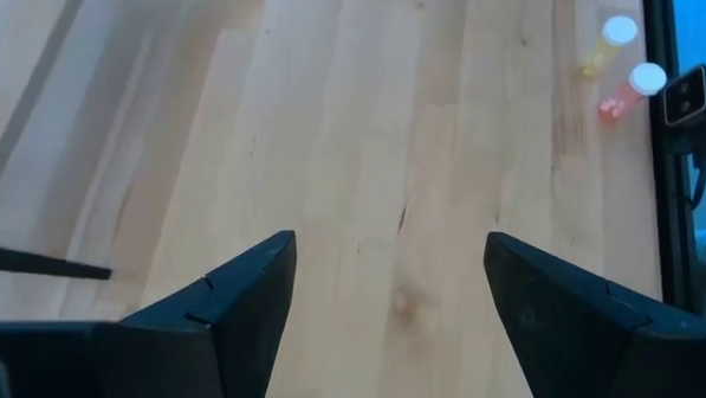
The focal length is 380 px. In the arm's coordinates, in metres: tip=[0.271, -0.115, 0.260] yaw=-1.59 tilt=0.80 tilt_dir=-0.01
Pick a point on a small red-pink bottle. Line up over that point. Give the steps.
Small red-pink bottle: at (646, 83)
Going straight down, the gripper lands at: (366, 338)
Error right in the picture ≈ 0.242 m
Error up in the picture ≈ 0.196 m
Picture right, in the arm's axes = (cos(yaw), sin(yaw)) = (cos(-1.59), sin(-1.59)) = (-0.019, -1.000)
Picture up, in the arm's axes = (-sin(yaw), cos(yaw)) = (1.000, -0.019)
Move = error right · picture right + error up · picture up = 0.242 · (-0.019, -1.000) + 0.196 · (1.000, -0.019) = (0.191, -0.246) m
Goal = tip + move = (0.271, -0.115) + (0.191, -0.246) = (0.462, -0.361) m
Distance to move = √(0.191² + (-0.246)²) = 0.311 m
Lined up before the move (within 0.02 m)? 0.311 ≥ 0.02, so no
